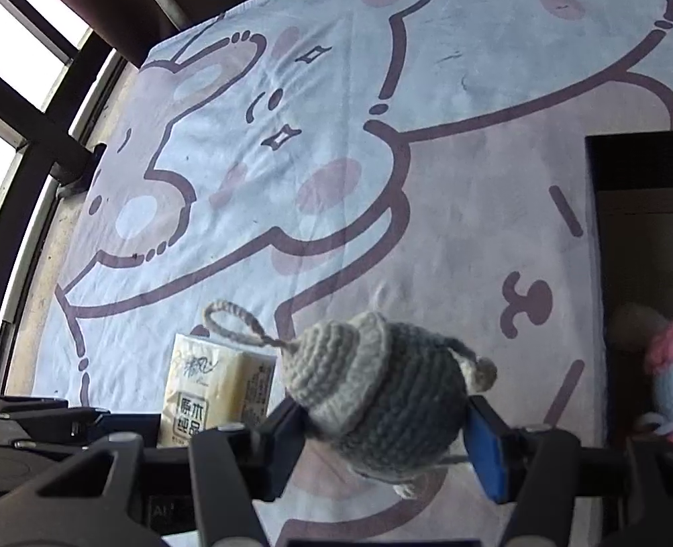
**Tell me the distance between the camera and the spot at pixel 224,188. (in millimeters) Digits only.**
391

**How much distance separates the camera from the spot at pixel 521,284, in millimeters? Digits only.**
248

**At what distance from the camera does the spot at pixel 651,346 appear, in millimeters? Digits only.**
171

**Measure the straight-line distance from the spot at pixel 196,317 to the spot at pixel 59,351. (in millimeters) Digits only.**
190

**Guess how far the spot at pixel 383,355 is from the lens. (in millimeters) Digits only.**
124

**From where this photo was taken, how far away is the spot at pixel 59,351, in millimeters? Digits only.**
423

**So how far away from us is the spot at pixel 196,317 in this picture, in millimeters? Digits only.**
344

